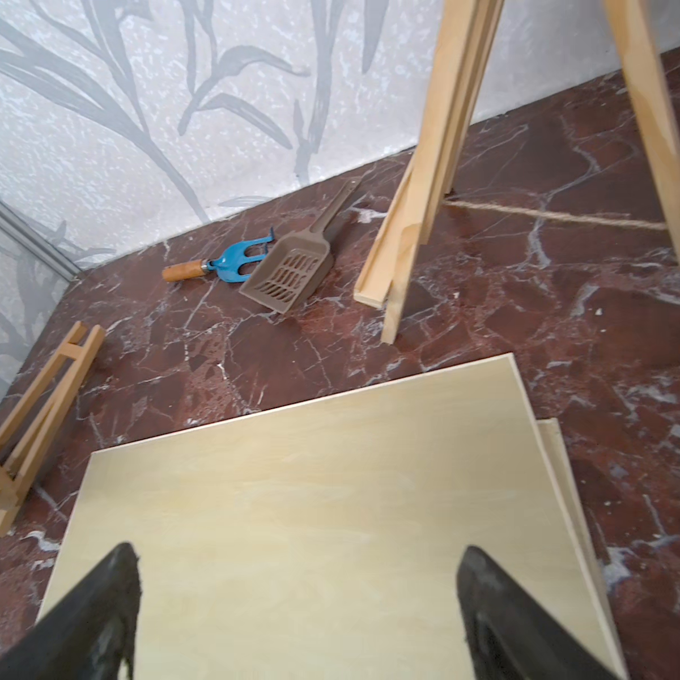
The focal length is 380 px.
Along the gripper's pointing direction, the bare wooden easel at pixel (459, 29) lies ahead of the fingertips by 6.5 inches.
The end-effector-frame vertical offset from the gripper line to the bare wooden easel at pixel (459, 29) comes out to 5.2 inches up.
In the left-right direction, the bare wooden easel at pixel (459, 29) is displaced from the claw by 3.1 inches to the right.
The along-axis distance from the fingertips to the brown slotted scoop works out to 15.8 inches.
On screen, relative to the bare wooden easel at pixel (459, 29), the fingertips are lower.
